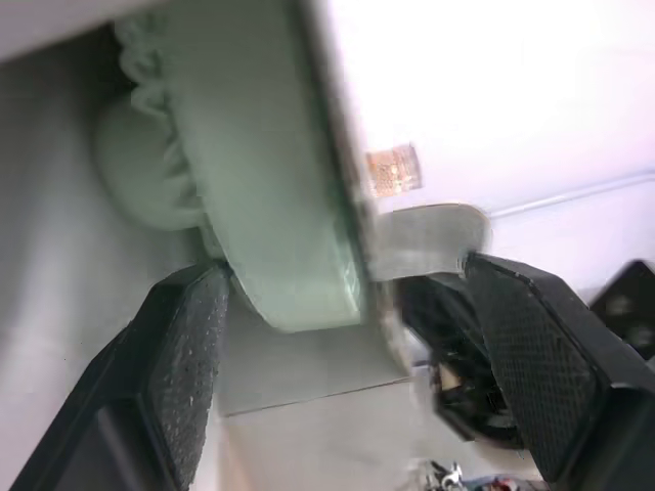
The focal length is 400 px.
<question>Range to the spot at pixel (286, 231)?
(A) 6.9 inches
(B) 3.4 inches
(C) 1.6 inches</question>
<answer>B</answer>
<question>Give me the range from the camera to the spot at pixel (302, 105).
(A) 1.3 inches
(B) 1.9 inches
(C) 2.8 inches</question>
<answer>C</answer>
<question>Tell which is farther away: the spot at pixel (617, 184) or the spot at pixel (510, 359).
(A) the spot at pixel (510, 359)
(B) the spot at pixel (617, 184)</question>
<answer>B</answer>
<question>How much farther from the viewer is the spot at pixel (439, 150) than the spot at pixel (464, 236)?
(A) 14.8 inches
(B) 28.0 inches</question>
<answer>B</answer>
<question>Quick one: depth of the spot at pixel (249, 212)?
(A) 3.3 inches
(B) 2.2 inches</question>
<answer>A</answer>
